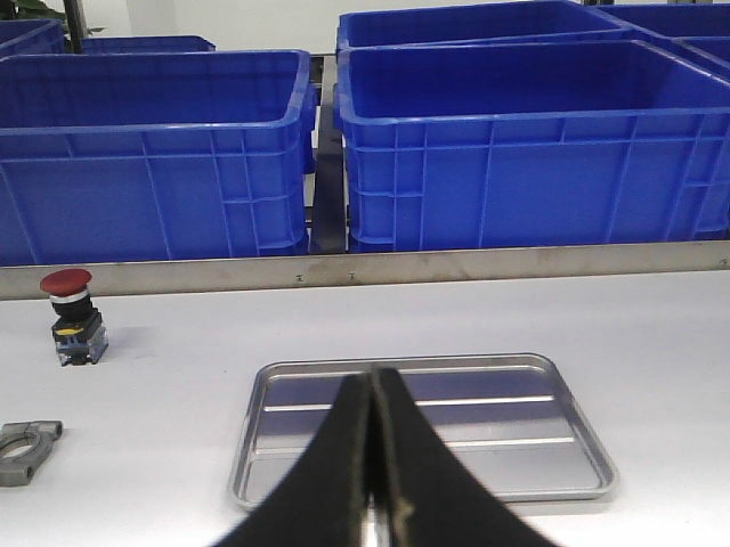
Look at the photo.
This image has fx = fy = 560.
How far would my fingertips travel in a straight line to get to the tray seen at column 268, row 393?
(A) 0.337m
(B) 0.228m
=> A
